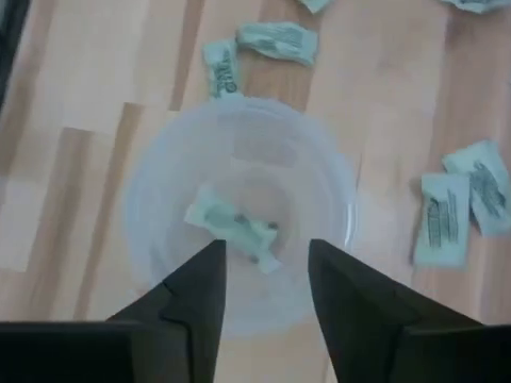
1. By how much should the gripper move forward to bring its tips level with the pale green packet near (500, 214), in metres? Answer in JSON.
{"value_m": 0.115}
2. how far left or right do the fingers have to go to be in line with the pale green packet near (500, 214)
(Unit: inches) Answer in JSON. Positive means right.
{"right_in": 6.6}
